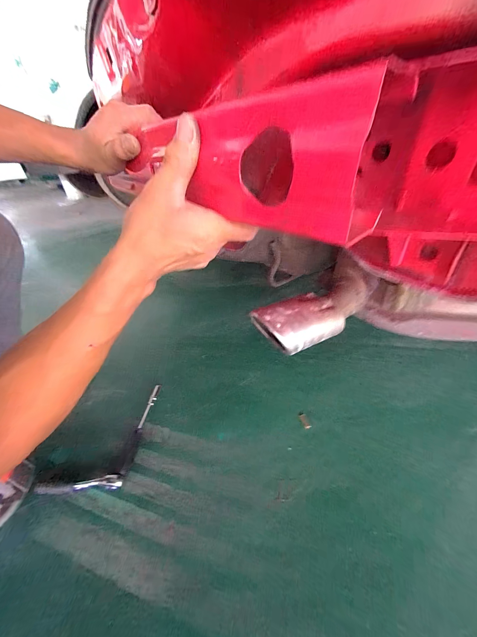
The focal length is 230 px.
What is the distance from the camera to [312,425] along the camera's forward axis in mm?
467

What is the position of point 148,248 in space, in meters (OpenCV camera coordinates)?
(-0.080, -0.063, 0.209)

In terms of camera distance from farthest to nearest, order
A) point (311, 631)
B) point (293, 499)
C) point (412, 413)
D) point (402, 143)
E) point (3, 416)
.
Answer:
point (412, 413) → point (293, 499) → point (311, 631) → point (3, 416) → point (402, 143)

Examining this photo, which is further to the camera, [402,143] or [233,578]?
[233,578]

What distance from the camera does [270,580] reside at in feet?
1.019

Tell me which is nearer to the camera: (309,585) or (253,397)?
(309,585)

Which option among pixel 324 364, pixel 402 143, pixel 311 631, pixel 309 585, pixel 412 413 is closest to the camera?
pixel 402 143

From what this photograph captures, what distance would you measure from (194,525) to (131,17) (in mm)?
676

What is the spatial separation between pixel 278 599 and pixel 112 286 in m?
0.428

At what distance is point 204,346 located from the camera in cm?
69.0

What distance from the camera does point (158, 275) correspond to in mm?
241

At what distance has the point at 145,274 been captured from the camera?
0.727 ft

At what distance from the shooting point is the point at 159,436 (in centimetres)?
47.2

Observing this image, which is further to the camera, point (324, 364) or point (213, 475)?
point (324, 364)

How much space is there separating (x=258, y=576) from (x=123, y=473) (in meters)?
0.259

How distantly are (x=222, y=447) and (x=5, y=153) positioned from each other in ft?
1.837

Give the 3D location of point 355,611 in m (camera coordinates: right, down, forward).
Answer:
(0.145, 0.363, 0.290)

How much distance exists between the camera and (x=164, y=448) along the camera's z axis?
45.0 centimetres

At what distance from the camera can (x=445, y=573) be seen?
0.306m

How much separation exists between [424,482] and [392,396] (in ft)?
0.528

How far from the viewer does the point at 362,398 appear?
511 mm

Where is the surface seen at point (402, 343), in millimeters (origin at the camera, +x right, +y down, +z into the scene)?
(448, 69, 638)

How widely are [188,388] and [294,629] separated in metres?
0.398
